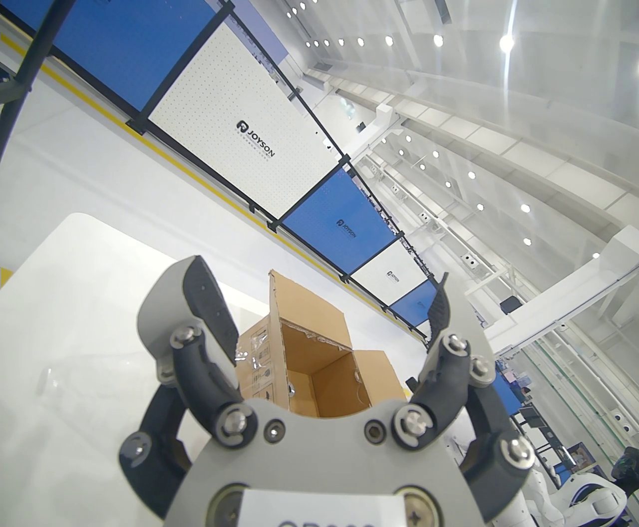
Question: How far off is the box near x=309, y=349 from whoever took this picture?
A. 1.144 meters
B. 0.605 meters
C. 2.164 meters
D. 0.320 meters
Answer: B. 0.605 meters

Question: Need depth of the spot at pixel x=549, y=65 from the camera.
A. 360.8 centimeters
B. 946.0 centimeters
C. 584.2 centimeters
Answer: A. 360.8 centimeters

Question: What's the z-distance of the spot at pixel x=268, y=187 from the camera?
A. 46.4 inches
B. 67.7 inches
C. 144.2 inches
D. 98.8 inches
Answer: D. 98.8 inches

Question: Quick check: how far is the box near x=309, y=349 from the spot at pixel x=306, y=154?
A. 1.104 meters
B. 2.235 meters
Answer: B. 2.235 meters

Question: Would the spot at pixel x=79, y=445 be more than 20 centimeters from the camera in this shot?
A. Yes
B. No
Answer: A. Yes

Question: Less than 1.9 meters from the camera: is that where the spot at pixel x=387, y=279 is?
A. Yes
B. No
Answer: B. No

